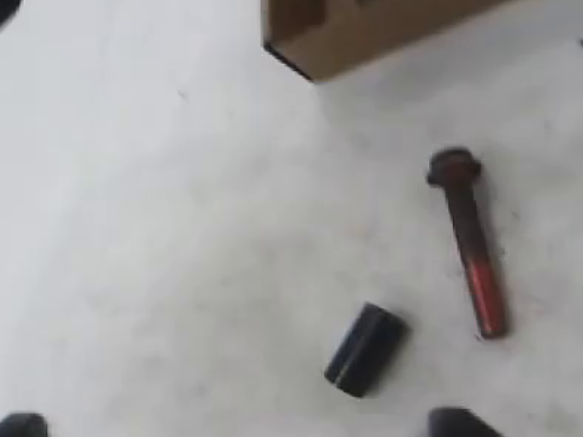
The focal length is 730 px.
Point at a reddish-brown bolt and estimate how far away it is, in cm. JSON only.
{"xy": [455, 169], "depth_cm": 26.7}
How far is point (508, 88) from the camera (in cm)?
28.1
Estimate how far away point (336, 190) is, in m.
0.319
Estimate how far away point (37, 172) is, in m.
0.489
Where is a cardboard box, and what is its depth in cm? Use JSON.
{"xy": [323, 28], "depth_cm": 30.9}
